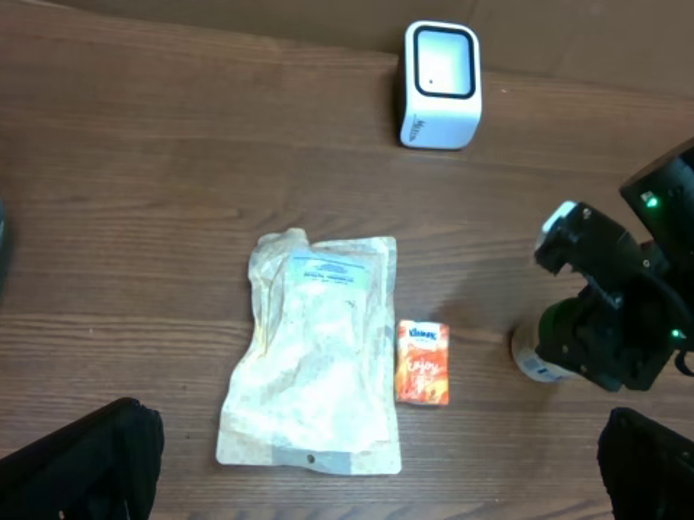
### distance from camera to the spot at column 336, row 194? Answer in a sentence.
The spot at column 336, row 194 sits about 52.5 cm away.

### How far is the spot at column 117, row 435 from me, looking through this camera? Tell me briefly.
Maybe 8.7 cm.

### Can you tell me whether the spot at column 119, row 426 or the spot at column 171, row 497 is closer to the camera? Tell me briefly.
Should be the spot at column 119, row 426.

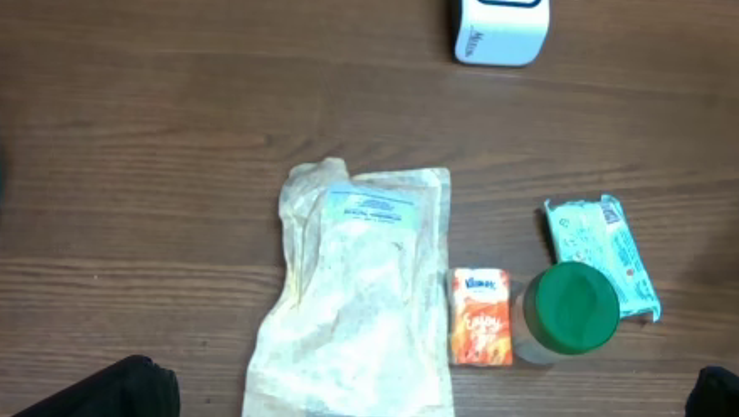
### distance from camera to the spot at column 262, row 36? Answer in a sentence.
The spot at column 262, row 36 sits about 54.4 cm away.

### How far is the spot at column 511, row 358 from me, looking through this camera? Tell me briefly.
Maybe 42.7 cm.

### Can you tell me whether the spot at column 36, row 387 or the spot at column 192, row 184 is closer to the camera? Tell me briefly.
Should be the spot at column 36, row 387.

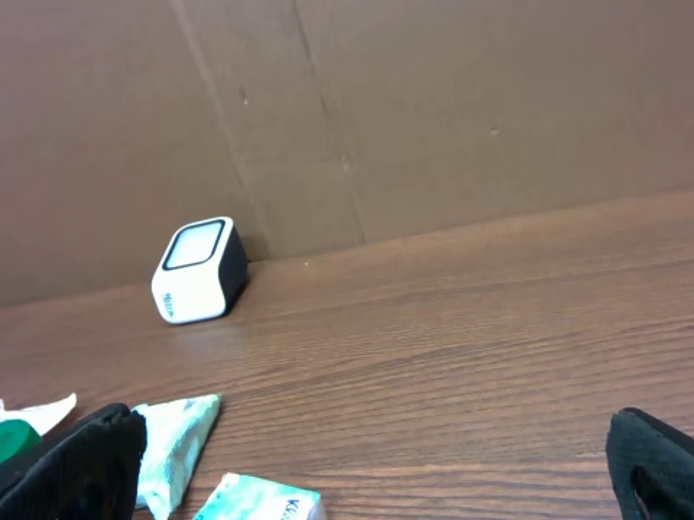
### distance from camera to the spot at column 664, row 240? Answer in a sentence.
The spot at column 664, row 240 sits about 44.4 cm away.

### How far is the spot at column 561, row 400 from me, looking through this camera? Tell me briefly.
Maybe 31.3 cm.

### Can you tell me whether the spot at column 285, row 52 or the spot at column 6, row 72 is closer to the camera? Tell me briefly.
Should be the spot at column 285, row 52.

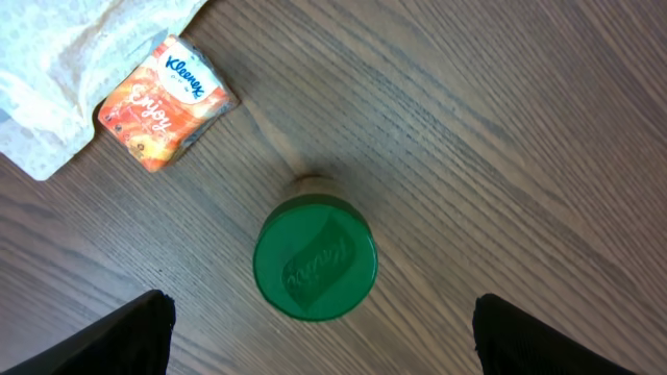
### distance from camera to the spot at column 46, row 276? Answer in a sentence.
The spot at column 46, row 276 sits about 25.9 cm away.

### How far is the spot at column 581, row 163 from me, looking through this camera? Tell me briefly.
Maybe 25.5 cm.

